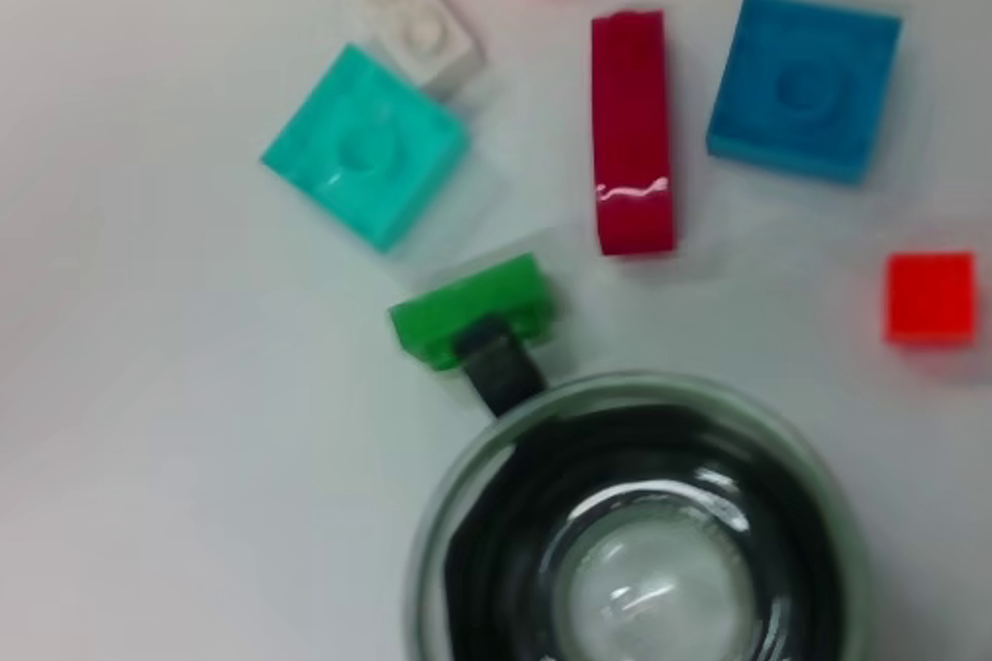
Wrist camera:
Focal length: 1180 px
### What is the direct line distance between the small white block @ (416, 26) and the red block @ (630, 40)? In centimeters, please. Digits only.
4.8

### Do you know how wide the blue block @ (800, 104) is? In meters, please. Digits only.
0.032

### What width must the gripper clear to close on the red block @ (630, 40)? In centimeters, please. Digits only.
1.5

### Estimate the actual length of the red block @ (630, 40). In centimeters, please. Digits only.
5.1

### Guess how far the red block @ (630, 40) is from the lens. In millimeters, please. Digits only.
244

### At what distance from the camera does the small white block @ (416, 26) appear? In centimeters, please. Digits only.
25.7

